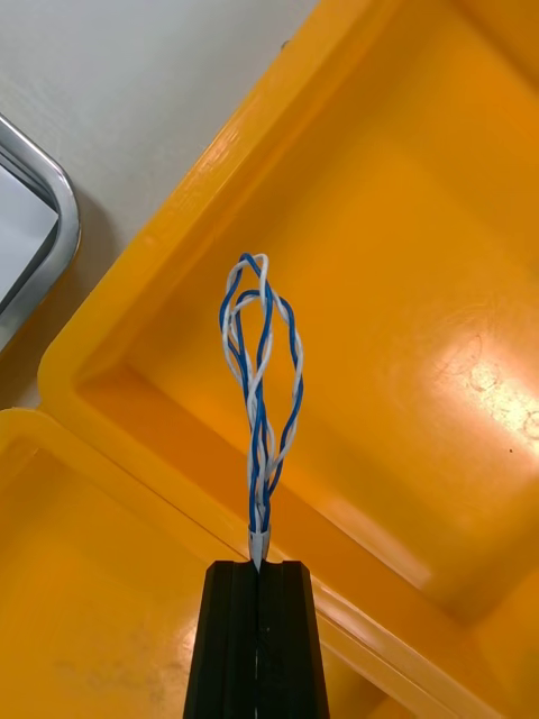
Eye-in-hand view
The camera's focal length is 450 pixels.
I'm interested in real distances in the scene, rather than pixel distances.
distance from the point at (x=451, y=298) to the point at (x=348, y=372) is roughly 75 millimetres
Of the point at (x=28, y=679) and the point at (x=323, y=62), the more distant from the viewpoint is the point at (x=28, y=679).
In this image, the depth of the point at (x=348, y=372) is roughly 269 millimetres.
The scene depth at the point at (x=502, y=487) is 285 millimetres.
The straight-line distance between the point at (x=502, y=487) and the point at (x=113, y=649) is 283 millimetres.
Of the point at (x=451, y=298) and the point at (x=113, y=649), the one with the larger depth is the point at (x=113, y=649).
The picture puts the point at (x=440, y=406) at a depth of 274 millimetres.
